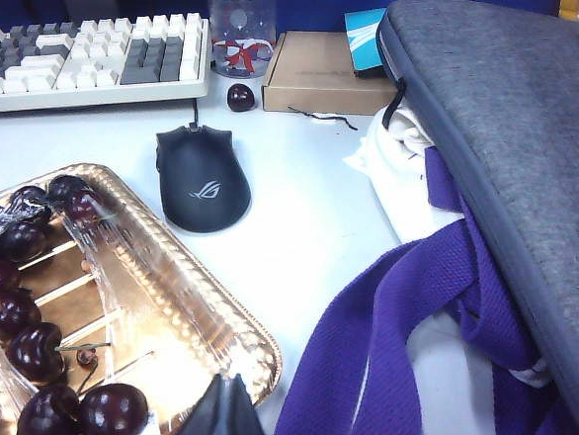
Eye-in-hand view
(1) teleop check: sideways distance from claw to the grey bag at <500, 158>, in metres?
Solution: For the grey bag at <500, 158>: 0.121 metres to the right.
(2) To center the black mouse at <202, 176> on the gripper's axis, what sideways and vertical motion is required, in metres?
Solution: In the end effector's frame, pointing the fingers straight at the black mouse at <202, 176> calls for a shift of 0.042 metres to the left and 0.072 metres down.
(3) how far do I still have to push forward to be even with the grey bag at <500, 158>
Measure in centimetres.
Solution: Roughly 14.0 centimetres ahead of the tips.
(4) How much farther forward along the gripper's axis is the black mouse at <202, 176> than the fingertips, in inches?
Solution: Around 8.4 inches to go.
